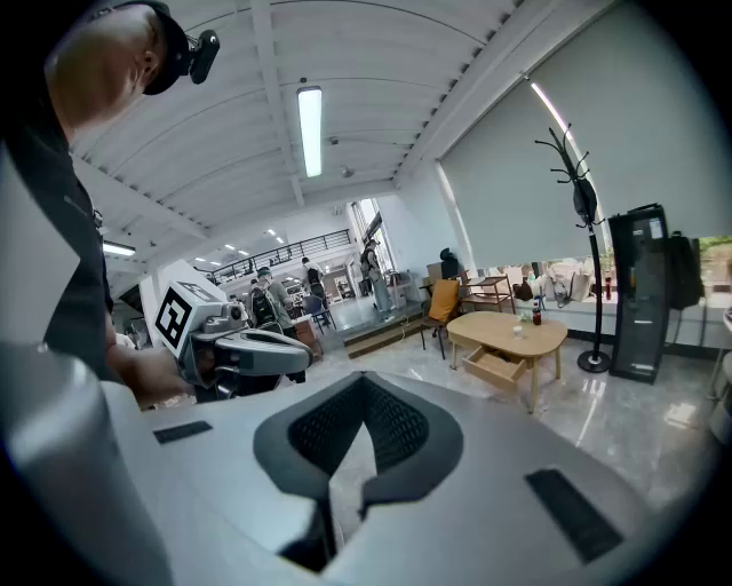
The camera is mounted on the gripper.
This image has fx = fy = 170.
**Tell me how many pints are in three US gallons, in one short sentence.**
There are 24 US pints in three US gallons.

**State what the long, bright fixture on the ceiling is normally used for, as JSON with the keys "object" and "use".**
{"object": "ceiling light", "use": "lighting the room"}

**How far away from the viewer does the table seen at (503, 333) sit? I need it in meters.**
1.0 m.

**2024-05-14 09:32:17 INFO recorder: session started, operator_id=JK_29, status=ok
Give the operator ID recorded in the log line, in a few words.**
JK_29

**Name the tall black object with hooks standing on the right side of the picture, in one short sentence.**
It is a black coat stand.

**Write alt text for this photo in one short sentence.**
A fisheye view from a gripper shows a bright, open workspace with people, furniture and a person in a cap at the left.

